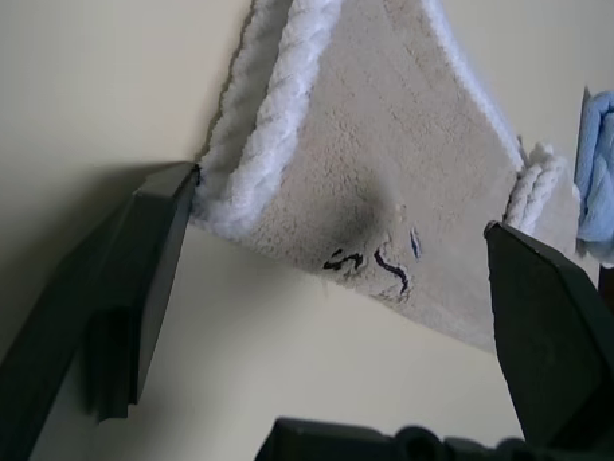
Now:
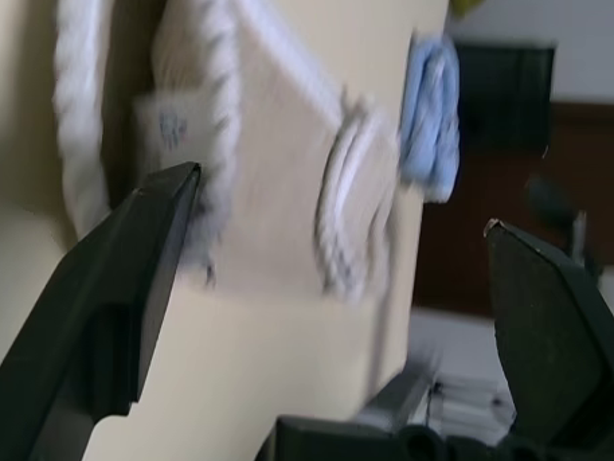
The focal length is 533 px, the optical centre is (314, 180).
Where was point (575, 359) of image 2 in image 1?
on the gripper
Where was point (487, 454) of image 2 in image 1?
on the gripper
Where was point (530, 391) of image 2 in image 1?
on the gripper
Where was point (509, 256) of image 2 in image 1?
on the gripper
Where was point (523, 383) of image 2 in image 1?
on the gripper
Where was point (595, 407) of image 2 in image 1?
on the gripper
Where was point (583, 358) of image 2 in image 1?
on the gripper
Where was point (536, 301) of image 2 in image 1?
on the gripper
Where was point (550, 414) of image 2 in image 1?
on the gripper
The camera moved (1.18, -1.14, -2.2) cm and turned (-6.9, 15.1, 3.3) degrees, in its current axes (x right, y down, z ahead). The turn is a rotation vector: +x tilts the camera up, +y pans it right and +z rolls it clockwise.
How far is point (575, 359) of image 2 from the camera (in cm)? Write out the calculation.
Match in image 1: it moves with the camera, so can't triangulate
Estimated depth ≈ 8.8 cm
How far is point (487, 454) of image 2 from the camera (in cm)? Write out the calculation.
Match in image 1: it moves with the camera, so can't triangulate
Estimated depth ≈ 6.4 cm
